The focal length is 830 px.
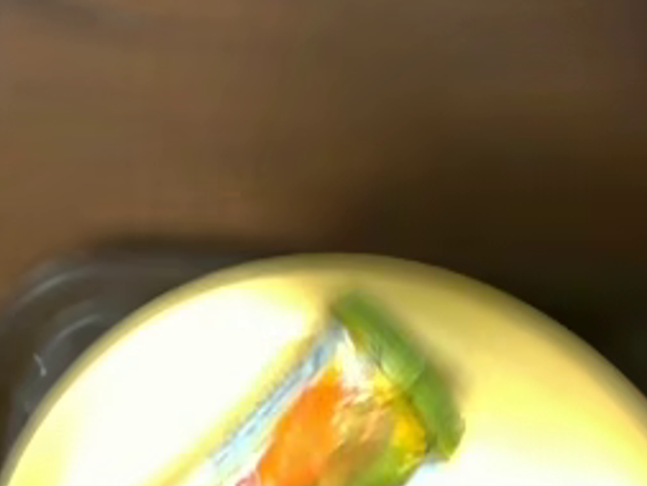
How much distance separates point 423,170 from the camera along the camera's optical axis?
0.26 meters

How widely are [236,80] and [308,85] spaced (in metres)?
0.03

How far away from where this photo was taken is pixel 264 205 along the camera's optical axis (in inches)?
10.51

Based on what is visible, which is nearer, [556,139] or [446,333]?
[446,333]

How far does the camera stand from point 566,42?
10.65 inches

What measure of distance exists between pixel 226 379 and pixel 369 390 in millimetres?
41

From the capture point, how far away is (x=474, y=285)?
227 mm

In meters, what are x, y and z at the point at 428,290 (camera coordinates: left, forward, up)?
(-0.026, 0.226, -0.013)

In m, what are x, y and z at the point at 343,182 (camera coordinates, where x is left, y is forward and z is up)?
(-0.005, 0.266, 0.018)

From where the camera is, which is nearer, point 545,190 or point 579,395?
point 579,395

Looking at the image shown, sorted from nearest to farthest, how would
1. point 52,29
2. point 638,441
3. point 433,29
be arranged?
point 638,441 < point 433,29 < point 52,29

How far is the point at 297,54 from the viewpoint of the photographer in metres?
0.28

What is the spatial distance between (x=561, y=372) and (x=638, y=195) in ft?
0.21

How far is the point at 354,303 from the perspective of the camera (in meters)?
0.23

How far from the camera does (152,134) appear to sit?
282 mm

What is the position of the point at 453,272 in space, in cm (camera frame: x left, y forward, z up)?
(-3.6, 25.1, -0.9)

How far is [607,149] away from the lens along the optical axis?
258mm

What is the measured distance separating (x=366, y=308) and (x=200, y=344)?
0.05m

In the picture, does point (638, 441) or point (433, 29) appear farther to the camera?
point (433, 29)

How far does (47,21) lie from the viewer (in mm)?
305

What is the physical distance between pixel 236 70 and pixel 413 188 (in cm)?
7.4

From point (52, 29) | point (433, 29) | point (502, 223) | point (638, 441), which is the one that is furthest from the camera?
point (52, 29)

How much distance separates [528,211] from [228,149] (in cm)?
9.4
